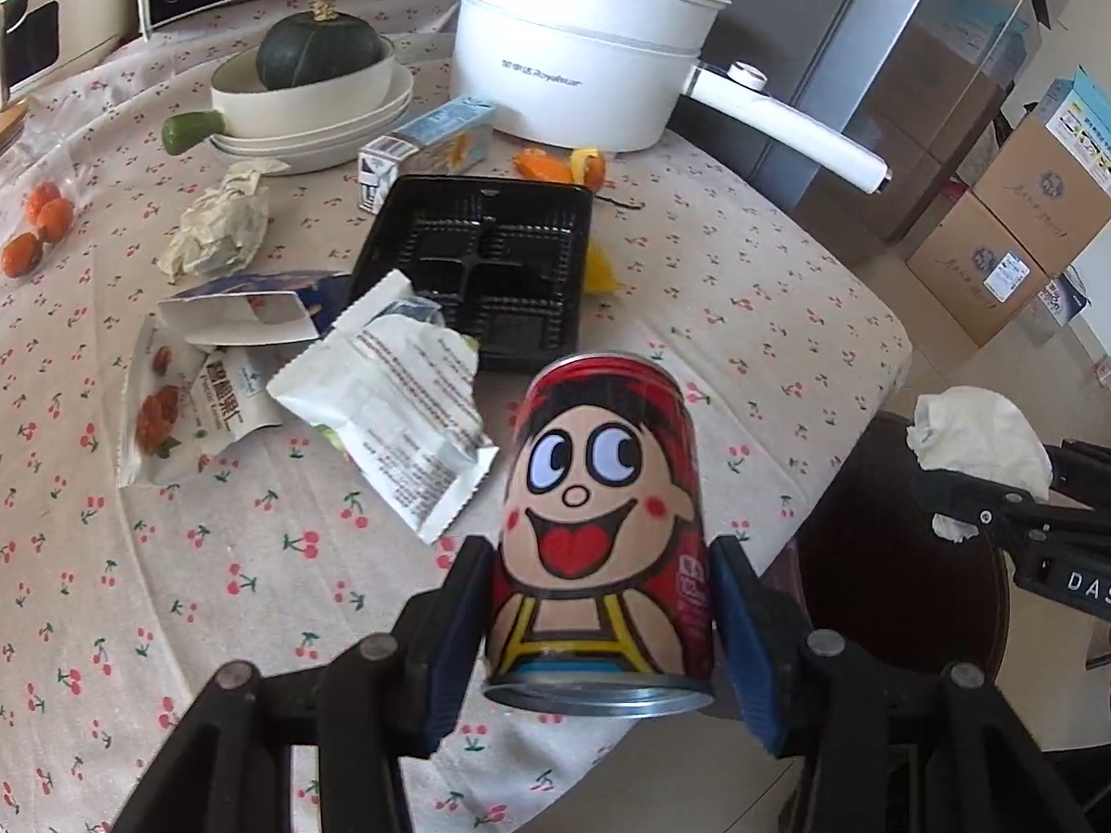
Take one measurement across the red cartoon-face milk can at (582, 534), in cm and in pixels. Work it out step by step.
True span ~ 4.4 cm
Edges: (500, 533), (703, 537)
Span in pixels = sqrt((703 - 500)**2 + (537 - 533)**2) = 203 px
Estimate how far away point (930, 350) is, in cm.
96.7
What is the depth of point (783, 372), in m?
0.307
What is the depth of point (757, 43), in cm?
45.1
